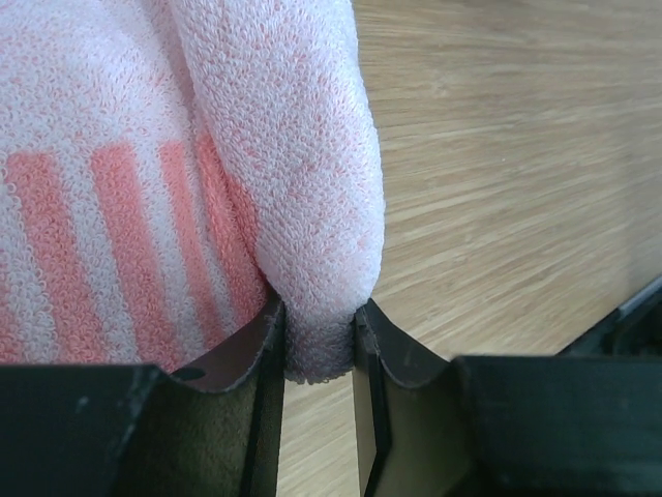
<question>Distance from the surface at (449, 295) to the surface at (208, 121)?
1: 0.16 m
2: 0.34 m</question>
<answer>1: 0.16 m</answer>
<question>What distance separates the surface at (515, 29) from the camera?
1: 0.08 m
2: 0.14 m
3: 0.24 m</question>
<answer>3: 0.24 m</answer>
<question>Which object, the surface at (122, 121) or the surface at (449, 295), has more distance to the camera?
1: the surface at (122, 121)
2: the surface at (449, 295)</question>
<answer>2: the surface at (449, 295)</answer>
